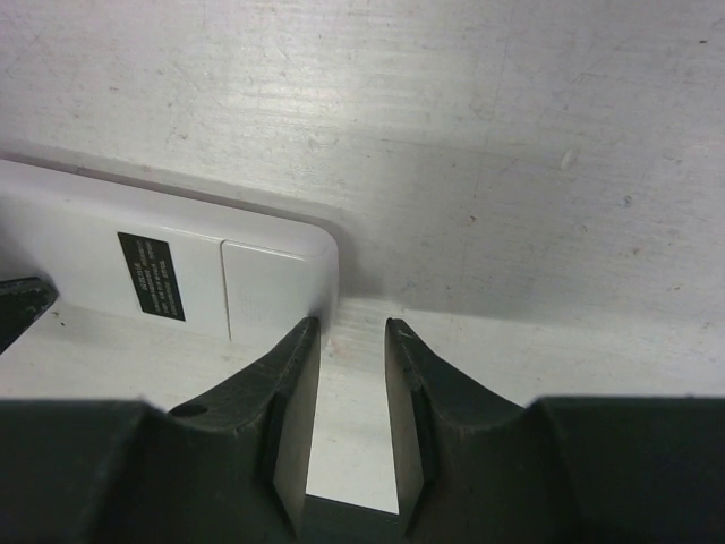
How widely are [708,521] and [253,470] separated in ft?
0.148

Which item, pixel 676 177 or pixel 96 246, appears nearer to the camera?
pixel 676 177

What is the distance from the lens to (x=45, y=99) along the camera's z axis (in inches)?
5.41

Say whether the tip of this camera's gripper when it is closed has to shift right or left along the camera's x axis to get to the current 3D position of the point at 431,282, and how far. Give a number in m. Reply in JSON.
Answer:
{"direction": "right", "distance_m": 0.027}

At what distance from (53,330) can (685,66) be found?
0.838 feet

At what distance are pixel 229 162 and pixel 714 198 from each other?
13.8 cm

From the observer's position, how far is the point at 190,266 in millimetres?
143

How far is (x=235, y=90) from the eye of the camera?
12.5cm

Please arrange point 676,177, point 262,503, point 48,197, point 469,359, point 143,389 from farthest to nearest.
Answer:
point 143,389 > point 469,359 > point 48,197 > point 676,177 > point 262,503

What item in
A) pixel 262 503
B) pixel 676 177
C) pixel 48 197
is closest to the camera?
pixel 262 503

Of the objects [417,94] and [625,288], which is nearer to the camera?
[417,94]

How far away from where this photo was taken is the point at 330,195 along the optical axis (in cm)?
14.0

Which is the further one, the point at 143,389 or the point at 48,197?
the point at 143,389

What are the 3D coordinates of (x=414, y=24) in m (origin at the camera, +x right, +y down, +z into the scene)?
(0.013, -0.060, 0.108)

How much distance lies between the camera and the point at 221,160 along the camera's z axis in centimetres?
13.9

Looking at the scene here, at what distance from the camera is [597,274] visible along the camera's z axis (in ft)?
0.455

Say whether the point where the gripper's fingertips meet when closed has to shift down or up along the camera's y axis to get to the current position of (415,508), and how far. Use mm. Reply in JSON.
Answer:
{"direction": "down", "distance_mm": 21}

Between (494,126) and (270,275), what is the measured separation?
3.08 inches

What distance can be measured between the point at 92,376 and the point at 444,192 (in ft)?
0.663

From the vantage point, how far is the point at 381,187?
135 millimetres

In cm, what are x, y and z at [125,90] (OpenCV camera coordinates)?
(-7.0, -5.4, 13.1)

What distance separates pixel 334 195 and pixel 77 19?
85 millimetres

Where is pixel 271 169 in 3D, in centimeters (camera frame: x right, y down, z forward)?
(-2.7, -3.1, 13.8)

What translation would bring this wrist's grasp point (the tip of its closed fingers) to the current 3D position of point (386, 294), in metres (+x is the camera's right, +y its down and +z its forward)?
(0.012, -0.010, 0.009)

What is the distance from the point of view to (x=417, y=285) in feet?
0.505

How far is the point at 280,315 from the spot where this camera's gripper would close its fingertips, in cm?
2.4

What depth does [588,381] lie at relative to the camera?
0.165 meters
